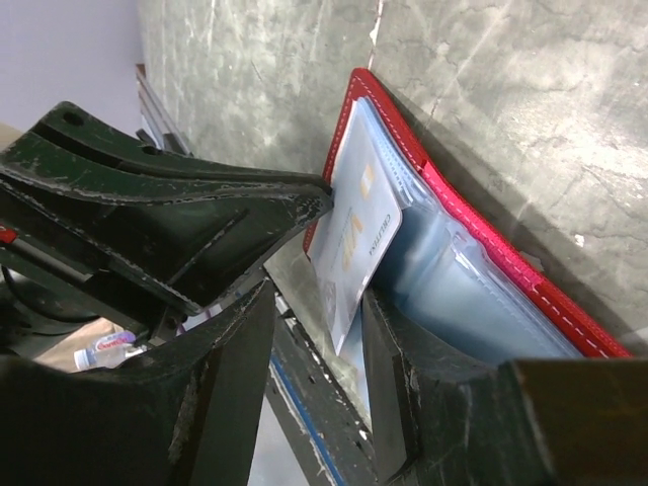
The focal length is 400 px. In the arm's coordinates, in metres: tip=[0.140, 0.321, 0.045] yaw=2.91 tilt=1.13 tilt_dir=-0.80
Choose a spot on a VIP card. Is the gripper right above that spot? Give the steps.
VIP card: at (359, 229)
Spot straight below the gripper: (354, 280)
Offset right in the picture ≈ 0.001 m
Offset up in the picture ≈ 0.022 m
Picture right, in the arm's axes = (cos(yaw), sin(yaw)) = (cos(2.91), sin(2.91)) = (-0.973, 0.230)
Picture up, in the arm's axes = (-sin(yaw), cos(yaw)) = (-0.230, -0.973)
Move = offset right × picture right + offset up × picture up = 0.001 × (-0.973, 0.230) + 0.022 × (-0.230, -0.973) = (-0.006, -0.021) m
New position = tip + move = (0.140, 0.321) + (-0.006, -0.021) = (0.134, 0.300) m
Length of the move = √((-0.006)² + (-0.021)²) = 0.022 m
Lined up (within 0.02 m)? 0.022 ≥ 0.02, so no
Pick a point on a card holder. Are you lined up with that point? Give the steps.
Card holder: at (475, 218)
Spot straight below the gripper: (354, 280)
Offset right in the picture ≈ 0.047 m
Offset up in the picture ≈ 0.037 m
Picture right, in the arm's axes = (cos(yaw), sin(yaw)) = (cos(2.91), sin(2.91)) = (-0.973, 0.230)
Picture up, in the arm's axes = (-sin(yaw), cos(yaw)) = (-0.230, -0.973)
Move = offset right × picture right + offset up × picture up = 0.047 × (-0.973, 0.230) + 0.037 × (-0.230, -0.973) = (-0.054, -0.025) m
New position = tip + move = (0.140, 0.321) + (-0.054, -0.025) = (0.086, 0.296) m
Length of the move = √((-0.054)² + (-0.025)²) = 0.060 m
Lined up (within 0.02 m)? 0.060 ≥ 0.02, so no
